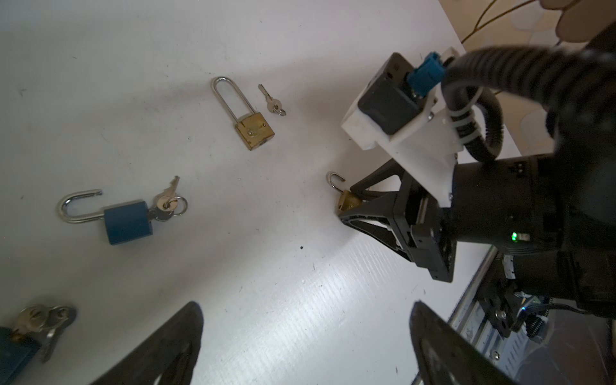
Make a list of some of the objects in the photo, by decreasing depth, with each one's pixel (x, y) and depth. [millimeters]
1. silver key: [274, 106], 235 mm
2. silver key: [166, 202], 171 mm
3. silver key: [155, 213], 166 mm
4. blue padlock: [124, 223], 153 mm

